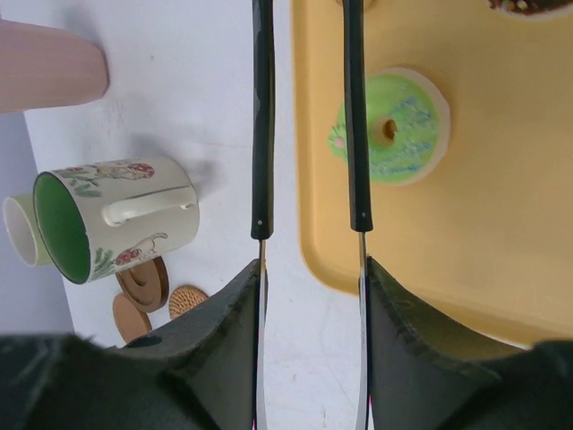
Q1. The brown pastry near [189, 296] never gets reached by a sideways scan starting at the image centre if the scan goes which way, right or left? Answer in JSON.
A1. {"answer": "right"}

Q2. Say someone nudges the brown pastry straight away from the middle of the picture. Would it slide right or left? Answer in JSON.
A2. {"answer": "left"}

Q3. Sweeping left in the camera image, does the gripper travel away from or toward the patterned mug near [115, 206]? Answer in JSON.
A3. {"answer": "toward"}

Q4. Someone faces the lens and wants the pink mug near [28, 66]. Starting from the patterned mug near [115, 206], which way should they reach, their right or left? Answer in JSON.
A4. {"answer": "right"}

